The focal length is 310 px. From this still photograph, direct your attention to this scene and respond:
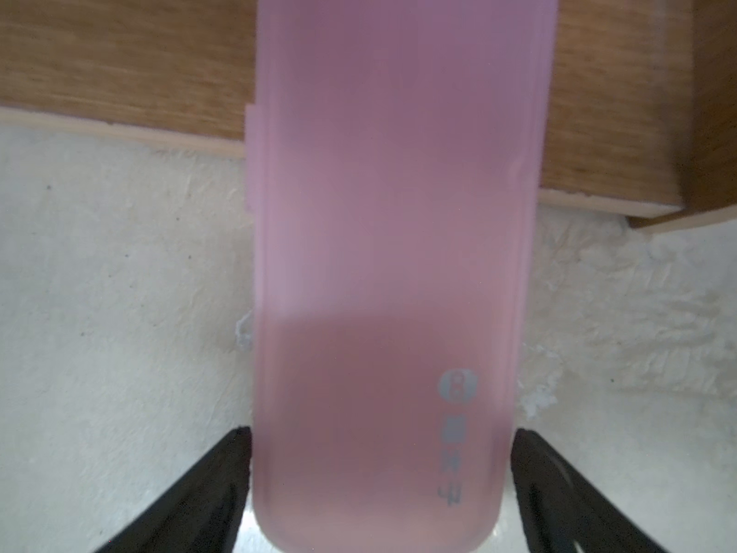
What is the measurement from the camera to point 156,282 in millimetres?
117

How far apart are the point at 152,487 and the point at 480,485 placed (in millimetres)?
112

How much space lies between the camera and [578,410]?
0.381 feet

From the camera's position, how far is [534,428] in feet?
0.38

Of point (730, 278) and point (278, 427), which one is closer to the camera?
point (278, 427)

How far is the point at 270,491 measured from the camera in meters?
0.09

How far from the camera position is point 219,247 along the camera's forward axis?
0.12 metres

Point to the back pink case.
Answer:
(390,215)

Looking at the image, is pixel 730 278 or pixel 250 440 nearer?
pixel 250 440

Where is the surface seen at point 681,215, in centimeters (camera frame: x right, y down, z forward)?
(10.6, -1.9, 10.0)

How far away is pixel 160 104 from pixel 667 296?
194mm

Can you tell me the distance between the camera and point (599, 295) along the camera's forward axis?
119mm

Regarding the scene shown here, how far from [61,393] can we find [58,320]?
24mm

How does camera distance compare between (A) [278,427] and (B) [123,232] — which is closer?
(A) [278,427]

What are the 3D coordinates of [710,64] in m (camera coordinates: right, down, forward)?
(0.112, -0.065, 0.095)

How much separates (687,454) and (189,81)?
21.8 cm

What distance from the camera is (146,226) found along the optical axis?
0.389 ft

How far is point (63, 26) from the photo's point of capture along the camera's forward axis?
9.9 centimetres
